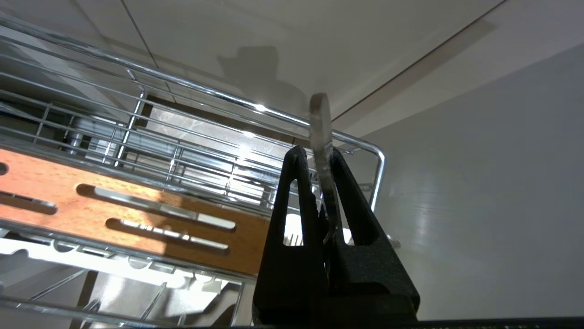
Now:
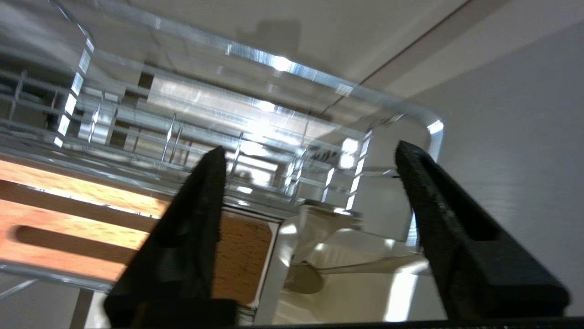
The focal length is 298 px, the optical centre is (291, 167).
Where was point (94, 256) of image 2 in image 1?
[158, 241]
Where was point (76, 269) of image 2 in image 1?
[146, 249]
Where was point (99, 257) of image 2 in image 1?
[161, 241]
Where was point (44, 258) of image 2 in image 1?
[125, 242]
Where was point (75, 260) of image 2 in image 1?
[146, 243]
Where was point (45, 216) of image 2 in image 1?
[126, 214]
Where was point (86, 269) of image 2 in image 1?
[153, 249]
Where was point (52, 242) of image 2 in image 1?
[131, 231]
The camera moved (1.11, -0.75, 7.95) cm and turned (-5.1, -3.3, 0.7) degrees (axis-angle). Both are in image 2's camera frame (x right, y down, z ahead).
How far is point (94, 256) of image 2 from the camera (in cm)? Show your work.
In image 1: (158, 241)
Lens distortion: small
Without the rotation = (158, 241) rotated by (5.1, 3.3, -0.7) degrees = (181, 213)
Shift in x = 181 − 94 = 87 px
Pixels from centre = 181 − 291 = -110 px
Depth = (focal length × move right − pixels from centre × move ahead) ÷ shift = (298 × 1.11 − (-110) × 7.95) ÷ 87 = (330.78 − (-874.5)) ÷ 87 = 1205.28 ÷ 87 = 13.9 cm
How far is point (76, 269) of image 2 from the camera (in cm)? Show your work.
In image 1: (146, 249)
Lens distortion: small
Without the rotation = (146, 249) rotated by (5.1, 3.3, -0.7) degrees = (170, 221)
Shift in x = 170 − 76 = 94 px
Pixels from centre = 170 − 291 = -121 px
Depth = (focal length × move right − pixels from centre × move ahead) ÷ shift = (298 × 1.11 − (-121) × 7.95) ÷ 94 = (330.78 − (-961.95)) ÷ 94 = 1292.73 ÷ 94 = 13.8 cm
